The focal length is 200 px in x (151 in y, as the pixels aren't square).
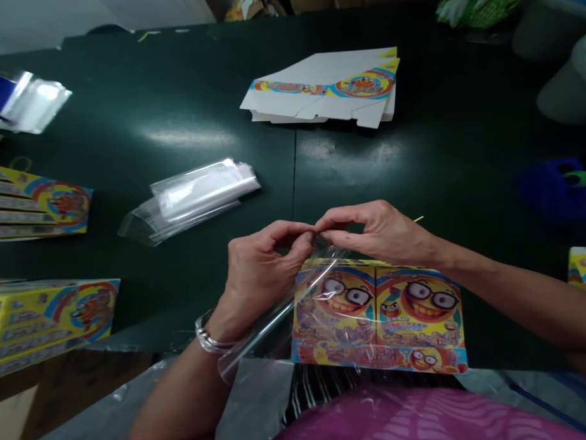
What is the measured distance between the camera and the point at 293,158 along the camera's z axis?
47.7 centimetres

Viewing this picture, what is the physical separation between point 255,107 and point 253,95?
0.141 feet

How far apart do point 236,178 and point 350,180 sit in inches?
10.01

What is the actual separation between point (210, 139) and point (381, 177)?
45.0 centimetres

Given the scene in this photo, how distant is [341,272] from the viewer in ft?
0.81

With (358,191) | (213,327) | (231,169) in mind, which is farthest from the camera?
(231,169)

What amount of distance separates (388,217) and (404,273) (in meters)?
0.13

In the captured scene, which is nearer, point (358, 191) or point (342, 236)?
point (342, 236)

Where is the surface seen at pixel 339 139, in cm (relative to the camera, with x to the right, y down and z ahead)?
(11.5, -25.8, 46.6)

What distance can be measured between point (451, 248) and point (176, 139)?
2.219 ft

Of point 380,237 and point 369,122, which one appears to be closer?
point 380,237

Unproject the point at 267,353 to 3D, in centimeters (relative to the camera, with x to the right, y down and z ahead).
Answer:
(-4.6, 33.8, 39.4)

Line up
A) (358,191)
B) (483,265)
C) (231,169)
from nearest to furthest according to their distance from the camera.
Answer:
(483,265) → (358,191) → (231,169)

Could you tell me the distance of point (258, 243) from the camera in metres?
0.17

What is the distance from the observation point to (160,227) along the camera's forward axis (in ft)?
1.70

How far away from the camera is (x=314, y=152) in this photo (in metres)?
0.47

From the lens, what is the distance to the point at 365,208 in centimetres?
16.5

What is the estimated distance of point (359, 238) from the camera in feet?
0.56

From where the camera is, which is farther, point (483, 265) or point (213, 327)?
point (213, 327)

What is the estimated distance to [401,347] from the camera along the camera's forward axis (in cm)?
21.9

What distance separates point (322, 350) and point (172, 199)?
1.572 feet

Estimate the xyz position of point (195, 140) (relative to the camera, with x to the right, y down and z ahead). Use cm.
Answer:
(-24.9, -27.3, 55.2)

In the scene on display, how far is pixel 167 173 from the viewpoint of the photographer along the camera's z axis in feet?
1.79
